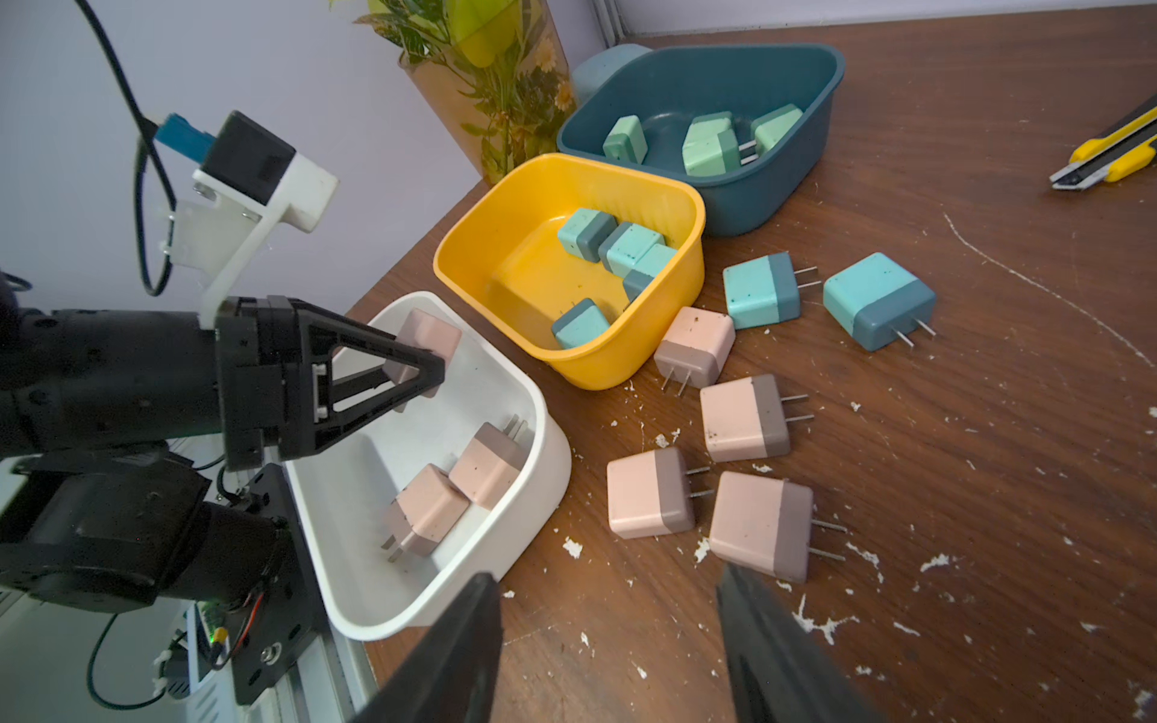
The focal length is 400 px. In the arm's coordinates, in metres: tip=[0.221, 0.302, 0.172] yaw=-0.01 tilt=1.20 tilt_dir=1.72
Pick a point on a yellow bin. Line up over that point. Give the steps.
Yellow bin: at (504, 262)
Going straight down, the gripper lands at: (713, 670)
Gap right in the picture: about -0.165 m
Gap up in the picture: about 0.352 m
Picture right, in the arm's axes = (cos(yaw), sin(yaw)) = (cos(-0.01), sin(-0.01)) = (1.000, -0.010)
Picture up, in the arm's axes = (-sin(yaw), cos(yaw)) = (0.010, 1.000)
Move = gap right * picture right + gap up * picture up = -0.165 * (1.000, -0.010) + 0.352 * (0.010, 1.000) = (-0.161, 0.354) m
Target = tip + move = (0.221, 0.302) + (-0.161, 0.354) = (0.060, 0.656) m
Length of the move = sqrt((-0.161)^2 + 0.354^2) = 0.389 m
Lined up before the move (within 0.02 m)? 0.389 >= 0.02, so no
